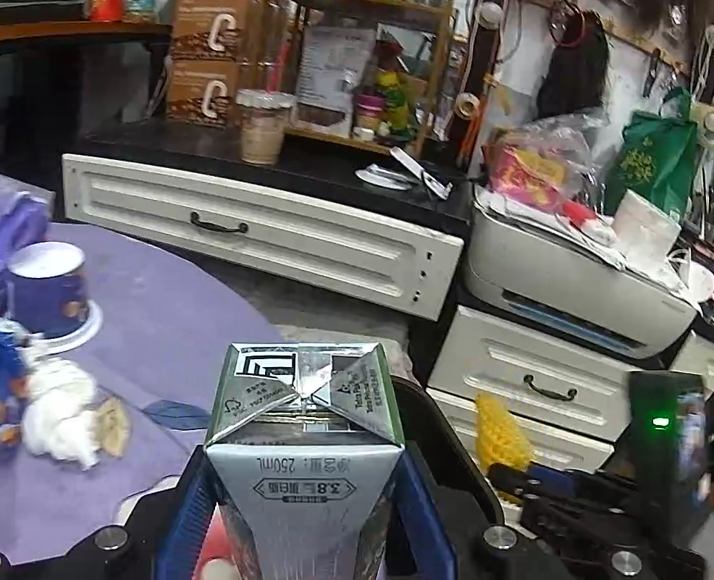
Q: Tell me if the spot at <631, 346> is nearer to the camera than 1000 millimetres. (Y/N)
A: Y.
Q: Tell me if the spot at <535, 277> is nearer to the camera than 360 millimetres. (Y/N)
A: N.
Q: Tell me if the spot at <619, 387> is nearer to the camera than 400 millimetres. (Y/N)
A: N.
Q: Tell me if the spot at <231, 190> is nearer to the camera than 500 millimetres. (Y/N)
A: N.
